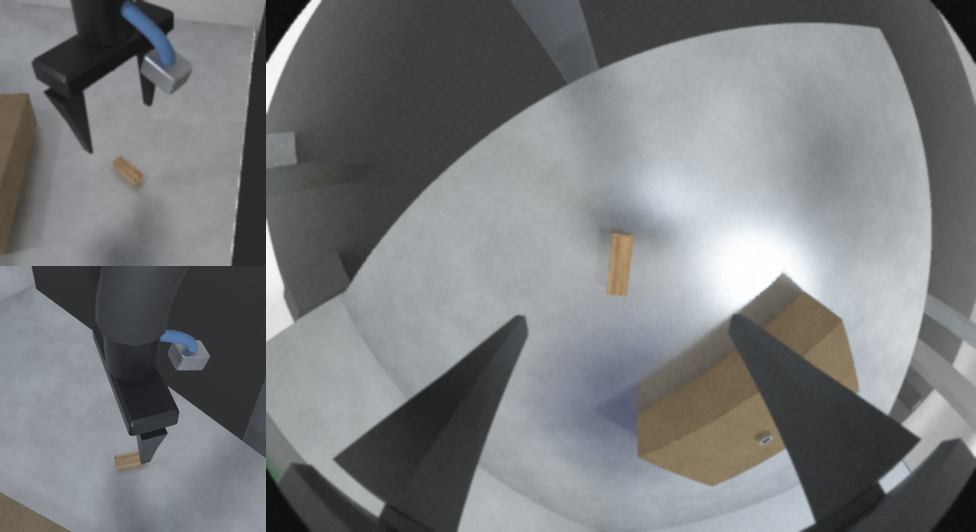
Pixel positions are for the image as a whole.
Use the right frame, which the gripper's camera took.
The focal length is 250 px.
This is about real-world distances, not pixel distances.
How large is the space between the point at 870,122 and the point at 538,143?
37.6 cm

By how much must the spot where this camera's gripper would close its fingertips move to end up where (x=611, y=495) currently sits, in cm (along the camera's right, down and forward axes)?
(-2.5, 47.0, 26.6)

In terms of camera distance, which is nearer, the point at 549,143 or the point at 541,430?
the point at 549,143

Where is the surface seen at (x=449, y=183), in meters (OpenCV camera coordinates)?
(-0.172, -0.083, 0.204)

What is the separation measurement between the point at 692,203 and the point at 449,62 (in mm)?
1216

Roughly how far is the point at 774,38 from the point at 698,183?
190 mm

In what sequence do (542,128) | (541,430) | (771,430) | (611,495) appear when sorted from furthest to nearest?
(611,495) > (541,430) > (771,430) > (542,128)

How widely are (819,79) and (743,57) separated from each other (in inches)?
3.72

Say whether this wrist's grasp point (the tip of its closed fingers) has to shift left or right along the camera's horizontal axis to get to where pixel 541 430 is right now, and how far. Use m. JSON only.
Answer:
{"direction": "left", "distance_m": 0.124}

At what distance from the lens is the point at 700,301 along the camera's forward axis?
0.770 feet

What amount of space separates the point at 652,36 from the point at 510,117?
0.59m

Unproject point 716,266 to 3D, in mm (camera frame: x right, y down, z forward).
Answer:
(89, 1, 223)

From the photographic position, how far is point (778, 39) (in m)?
0.15

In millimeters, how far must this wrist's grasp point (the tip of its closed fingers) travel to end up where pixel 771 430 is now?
242

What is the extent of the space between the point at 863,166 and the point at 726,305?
0.24m

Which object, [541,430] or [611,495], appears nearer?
[541,430]

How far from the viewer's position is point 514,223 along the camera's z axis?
0.710 feet

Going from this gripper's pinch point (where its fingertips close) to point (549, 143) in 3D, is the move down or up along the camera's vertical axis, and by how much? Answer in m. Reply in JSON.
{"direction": "up", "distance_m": 0.135}

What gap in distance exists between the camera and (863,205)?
0.636ft

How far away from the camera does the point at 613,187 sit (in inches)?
8.07

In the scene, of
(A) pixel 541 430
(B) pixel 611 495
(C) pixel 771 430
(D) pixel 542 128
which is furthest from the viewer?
(B) pixel 611 495

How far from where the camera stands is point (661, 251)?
22.1cm

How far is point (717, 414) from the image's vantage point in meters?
0.20

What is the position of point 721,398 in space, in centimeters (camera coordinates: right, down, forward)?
(10.0, 13.2, 21.6)

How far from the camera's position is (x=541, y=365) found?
0.874 feet

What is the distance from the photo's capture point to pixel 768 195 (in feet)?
0.66
